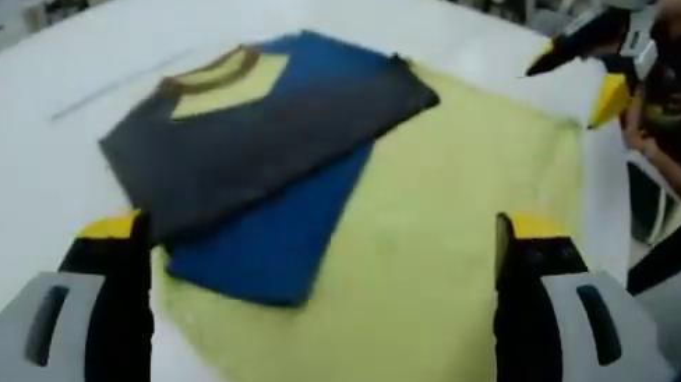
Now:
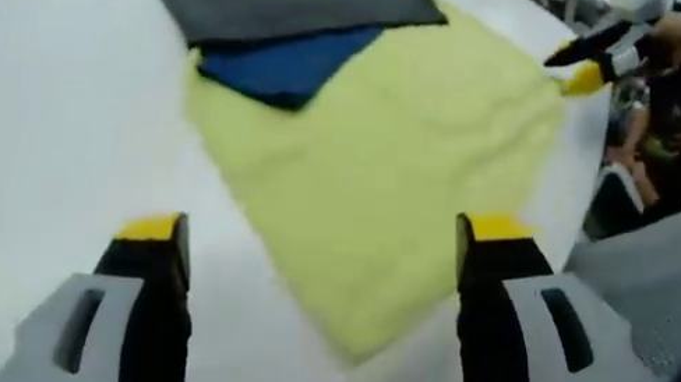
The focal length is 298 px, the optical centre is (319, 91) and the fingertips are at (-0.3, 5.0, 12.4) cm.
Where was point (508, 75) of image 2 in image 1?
[518, 146]
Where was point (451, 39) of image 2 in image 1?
[450, 122]
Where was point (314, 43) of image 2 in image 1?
[296, 198]
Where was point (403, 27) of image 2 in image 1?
[394, 128]
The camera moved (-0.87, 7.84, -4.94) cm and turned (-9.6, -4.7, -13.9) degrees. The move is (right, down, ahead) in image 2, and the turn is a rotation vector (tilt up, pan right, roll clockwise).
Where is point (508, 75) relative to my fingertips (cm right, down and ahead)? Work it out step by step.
In image 1: (518, 146)
Lens distortion: too large to triangulate
Estimated depth ≈ 27.6 cm
Right of the camera ≈ 20.6 cm
Down from the camera ≈ -1.7 cm
From the fingertips = (right, down, depth) - fingertips = (20.6, -1.7, 27.6) - (-0.3, 5.0, 12.4) = (20.9, -6.7, 15.2) cm
Between the fingers? no
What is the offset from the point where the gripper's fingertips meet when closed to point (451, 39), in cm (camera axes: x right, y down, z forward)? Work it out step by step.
In image 1: (450, 122)
Lens distortion: too large to triangulate
Estimated depth ≈ 30.8 cm
Right of the camera ≈ 14.9 cm
Down from the camera ≈ -5.8 cm
From the fingertips = (right, down, depth) - fingertips = (14.9, -5.8, 30.8) - (-0.3, 5.0, 12.4) = (15.2, -10.8, 18.4) cm
Between the fingers? no
